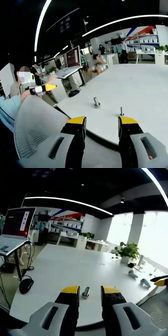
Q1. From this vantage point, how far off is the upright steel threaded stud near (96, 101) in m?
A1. 0.40 meters.

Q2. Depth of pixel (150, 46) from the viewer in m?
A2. 3.04 meters.

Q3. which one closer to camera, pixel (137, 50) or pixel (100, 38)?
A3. Pixel (137, 50).

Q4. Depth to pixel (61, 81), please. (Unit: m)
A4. 2.21 meters.

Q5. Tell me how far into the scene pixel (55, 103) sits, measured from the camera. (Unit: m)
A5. 2.29 meters.

